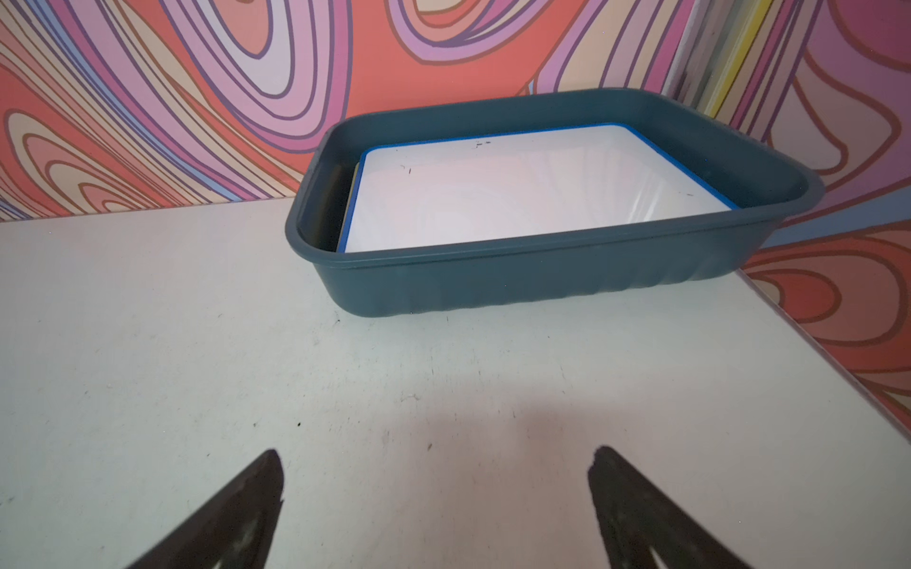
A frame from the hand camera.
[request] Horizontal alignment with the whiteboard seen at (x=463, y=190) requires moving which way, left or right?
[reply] right
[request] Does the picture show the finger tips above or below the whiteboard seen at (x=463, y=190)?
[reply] below
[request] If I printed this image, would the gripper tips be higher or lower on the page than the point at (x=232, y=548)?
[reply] higher
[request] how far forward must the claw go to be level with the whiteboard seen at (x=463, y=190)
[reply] approximately 9 inches
